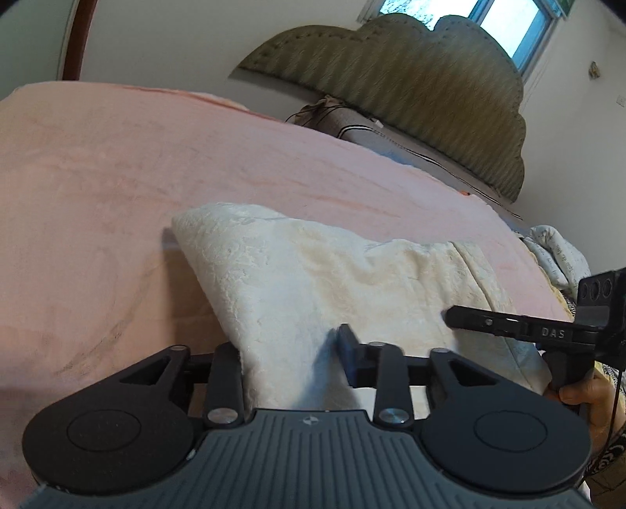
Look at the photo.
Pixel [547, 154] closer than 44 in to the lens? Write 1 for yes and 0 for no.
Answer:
0
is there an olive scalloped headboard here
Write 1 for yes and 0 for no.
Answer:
1
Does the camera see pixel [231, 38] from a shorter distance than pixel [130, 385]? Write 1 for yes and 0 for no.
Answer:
0
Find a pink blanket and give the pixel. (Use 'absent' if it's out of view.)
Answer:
[117, 176]
